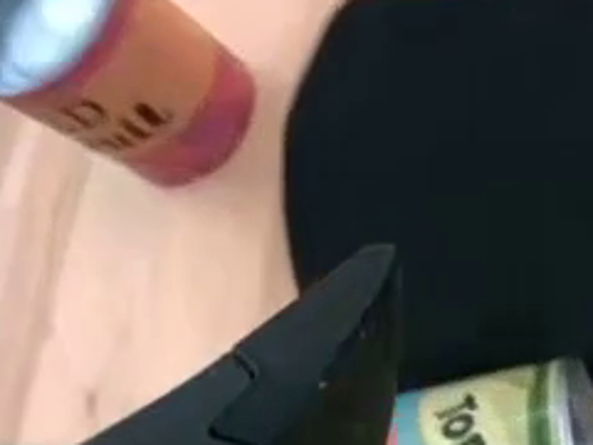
Looking at this photo, what's the depth of the point at (361, 97) in centimeters? Format: JSON
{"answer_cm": 28.1}
I need to know which of the point at (376, 208) and the point at (191, 216) is farther from the camera. Format: JSON
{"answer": "point at (191, 216)"}
Say the depth of the point at (448, 33). Use centimeters. Format: JSON
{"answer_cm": 27.8}
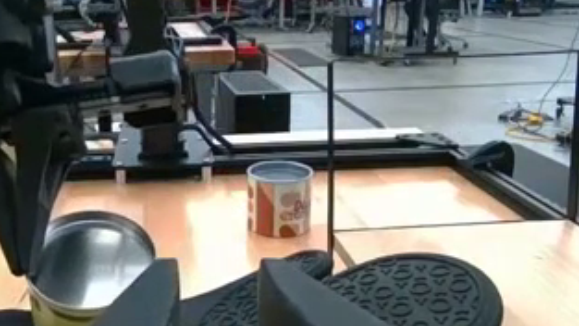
Looking at this photo, what's the depth of the point at (365, 300) in centimeters? Format: JSON
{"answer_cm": 37.7}
I need to know which of the point at (537, 137) and the point at (263, 76) is farther from the camera. Format: JSON
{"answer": "point at (537, 137)"}
Say the depth of the point at (417, 41). Use centimeters. Format: JSON
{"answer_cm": 546.2}
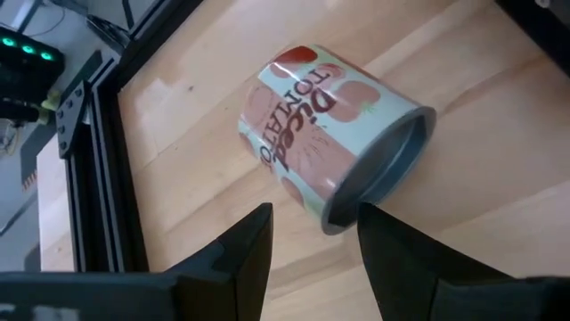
Looking at this photo, what's the depth of the point at (268, 261) in centimeters? Format: JSON
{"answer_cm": 9.2}
I need to know which of the point at (517, 176) and the point at (407, 33) is farther from the camera. Format: JSON
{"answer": "point at (407, 33)"}
Say the depth of the point at (273, 93). Use centimeters. Format: JSON
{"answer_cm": 11.3}
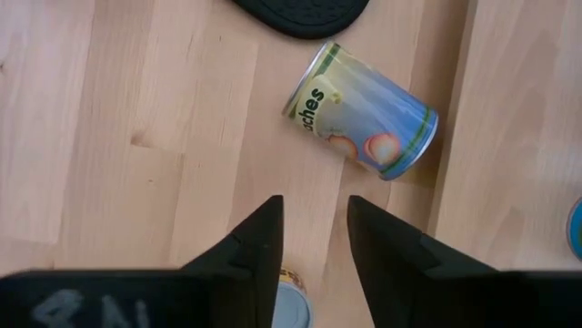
Looking at this photo, what's the depth of the point at (247, 259) in centimeters? Format: JSON
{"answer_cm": 6.2}
Say the depth of the point at (536, 156). Use centimeters. Format: JSON
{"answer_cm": 22.8}
